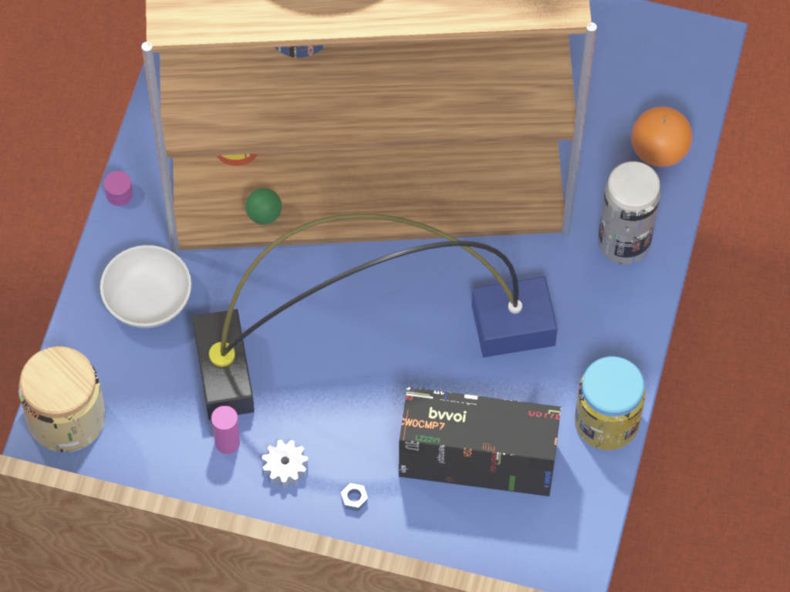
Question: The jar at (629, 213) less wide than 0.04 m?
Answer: No.

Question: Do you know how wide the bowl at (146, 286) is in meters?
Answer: Approx. 0.10 m.

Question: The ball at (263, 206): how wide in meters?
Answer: Approx. 0.04 m.

